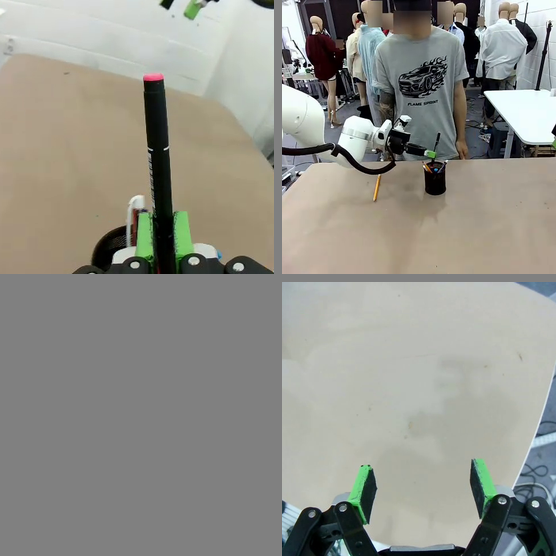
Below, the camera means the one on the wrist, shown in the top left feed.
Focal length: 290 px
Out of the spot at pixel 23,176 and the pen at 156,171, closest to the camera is the pen at 156,171.
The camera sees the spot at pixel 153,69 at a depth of 1723 millimeters.
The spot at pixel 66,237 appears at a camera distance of 289 millimeters.
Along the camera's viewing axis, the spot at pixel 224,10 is 1493 millimeters out.
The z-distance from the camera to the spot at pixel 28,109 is 465 millimeters.
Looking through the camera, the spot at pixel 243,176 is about 504 millimeters away.
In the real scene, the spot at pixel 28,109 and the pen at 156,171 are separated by 394 millimeters, point to point.
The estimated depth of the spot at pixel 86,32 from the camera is 1546 millimeters.
